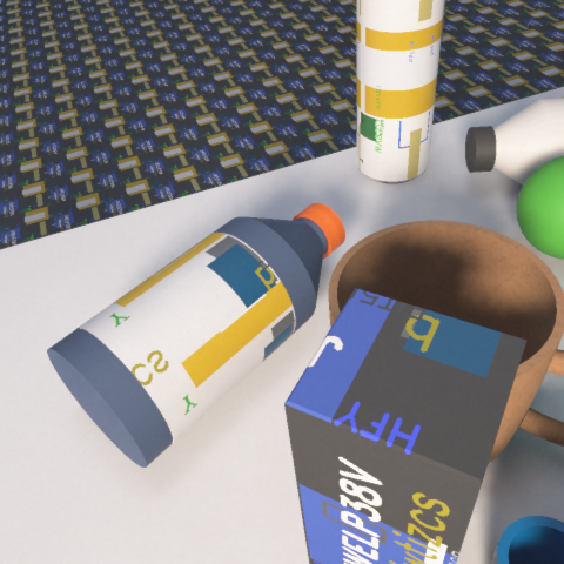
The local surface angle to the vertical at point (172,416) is 9 degrees.
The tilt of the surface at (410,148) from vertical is 0 degrees.
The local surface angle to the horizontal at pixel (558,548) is 88 degrees.
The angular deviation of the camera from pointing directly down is 46 degrees.
